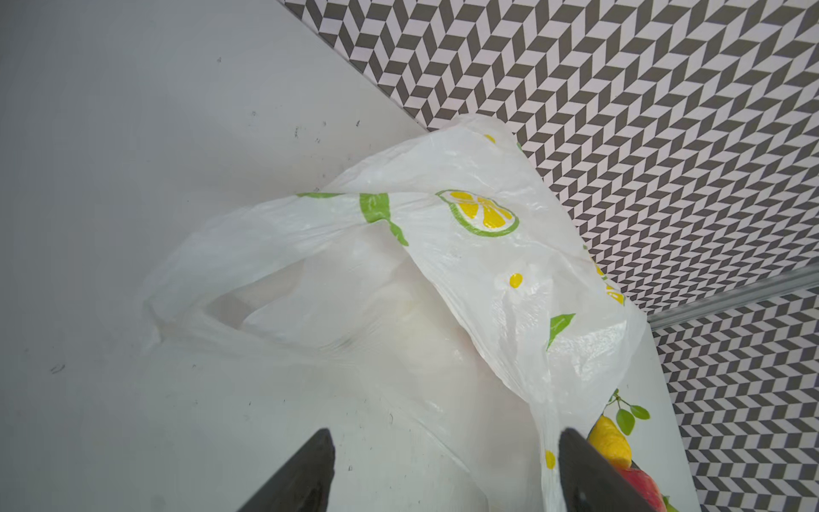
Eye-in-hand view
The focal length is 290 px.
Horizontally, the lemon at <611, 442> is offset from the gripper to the right.
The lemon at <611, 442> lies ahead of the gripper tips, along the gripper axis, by 18.1 cm.
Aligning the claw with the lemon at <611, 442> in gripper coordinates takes 22.9 cm to the right and 26.1 cm down.
